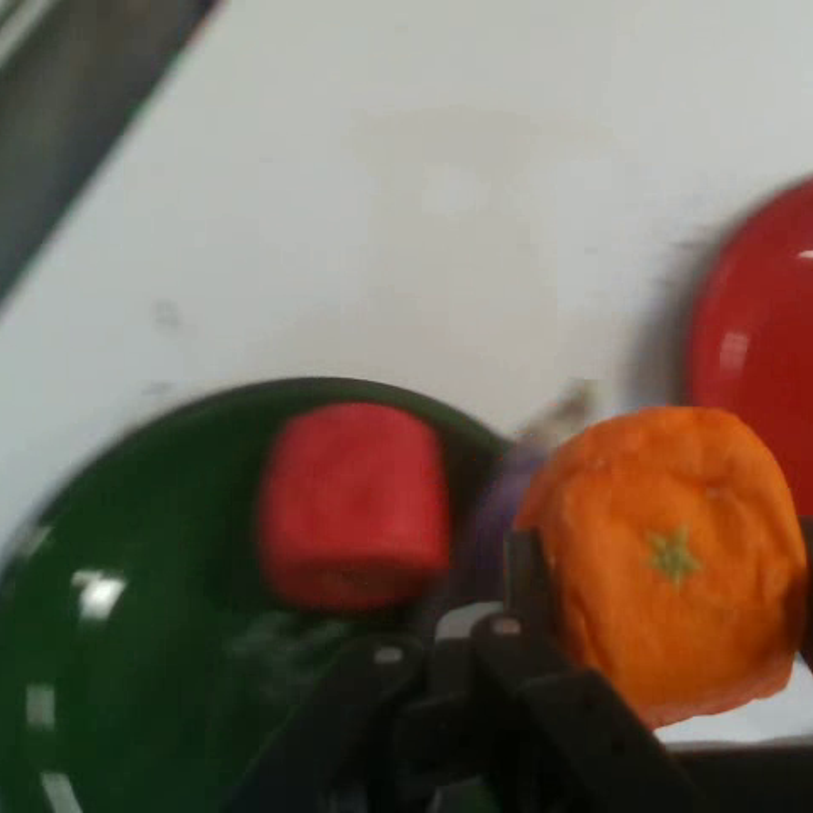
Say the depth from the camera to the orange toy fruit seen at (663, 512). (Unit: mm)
168mm
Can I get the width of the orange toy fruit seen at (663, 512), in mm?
42mm
